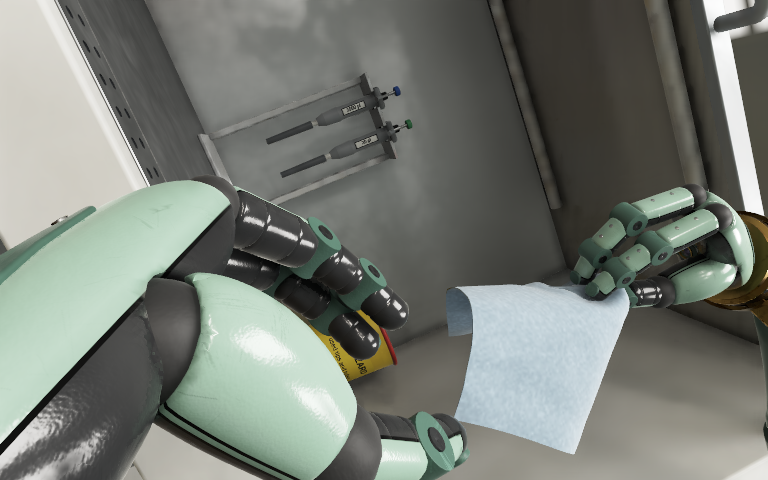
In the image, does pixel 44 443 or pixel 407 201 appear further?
pixel 407 201

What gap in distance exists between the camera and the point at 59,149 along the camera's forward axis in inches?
13.83

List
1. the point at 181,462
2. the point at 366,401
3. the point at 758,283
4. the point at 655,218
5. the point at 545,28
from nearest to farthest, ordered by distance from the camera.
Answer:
the point at 655,218 → the point at 758,283 → the point at 181,462 → the point at 545,28 → the point at 366,401

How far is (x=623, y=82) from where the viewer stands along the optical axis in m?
0.751

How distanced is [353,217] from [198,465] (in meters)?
0.670

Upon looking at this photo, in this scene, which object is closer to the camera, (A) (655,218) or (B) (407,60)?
(A) (655,218)

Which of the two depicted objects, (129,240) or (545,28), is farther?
(545,28)

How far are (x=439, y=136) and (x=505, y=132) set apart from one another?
5.68 inches

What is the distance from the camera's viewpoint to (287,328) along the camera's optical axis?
0.083 metres

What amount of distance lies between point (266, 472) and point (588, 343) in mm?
211

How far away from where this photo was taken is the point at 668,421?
641 millimetres

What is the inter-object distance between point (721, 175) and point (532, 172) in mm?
469

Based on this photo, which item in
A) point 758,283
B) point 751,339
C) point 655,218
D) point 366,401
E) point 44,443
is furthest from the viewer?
point 366,401

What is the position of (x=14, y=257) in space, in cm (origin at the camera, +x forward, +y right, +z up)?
(6.8, -4.9, -0.2)

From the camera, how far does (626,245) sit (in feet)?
2.987

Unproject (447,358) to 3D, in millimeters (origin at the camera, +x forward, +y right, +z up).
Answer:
(980, 120, -225)

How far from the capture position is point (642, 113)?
2.429 ft

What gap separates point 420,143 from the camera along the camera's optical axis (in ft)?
3.412

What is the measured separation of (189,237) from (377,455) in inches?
2.01

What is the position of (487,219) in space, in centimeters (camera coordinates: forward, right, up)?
(110.1, 22.0, 4.4)

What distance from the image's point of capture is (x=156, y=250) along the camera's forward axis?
8.0 cm

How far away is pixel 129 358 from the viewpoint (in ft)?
0.210

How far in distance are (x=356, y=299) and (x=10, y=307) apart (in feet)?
0.348
